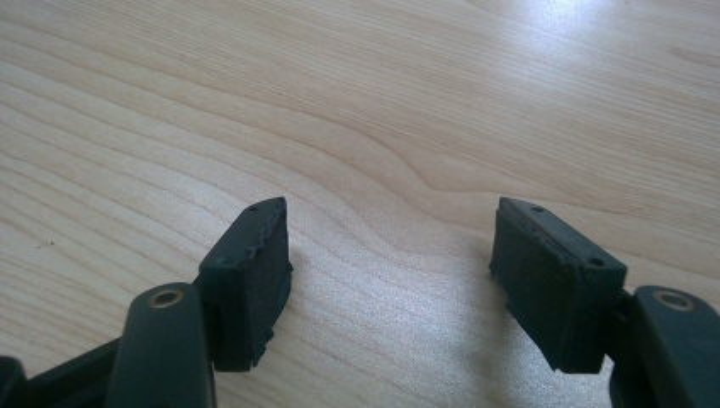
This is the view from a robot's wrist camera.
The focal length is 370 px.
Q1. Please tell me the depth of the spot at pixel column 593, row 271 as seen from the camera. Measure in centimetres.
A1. About 6.3 centimetres.

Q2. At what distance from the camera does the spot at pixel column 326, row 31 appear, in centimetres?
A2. About 16.5 centimetres.

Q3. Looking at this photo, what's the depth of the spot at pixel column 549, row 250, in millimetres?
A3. About 71 millimetres.

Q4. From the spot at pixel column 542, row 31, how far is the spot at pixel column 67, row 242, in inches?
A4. About 7.9 inches.

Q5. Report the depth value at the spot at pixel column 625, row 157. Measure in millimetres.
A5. About 129 millimetres.

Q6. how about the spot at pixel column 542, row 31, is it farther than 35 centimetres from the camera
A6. No.

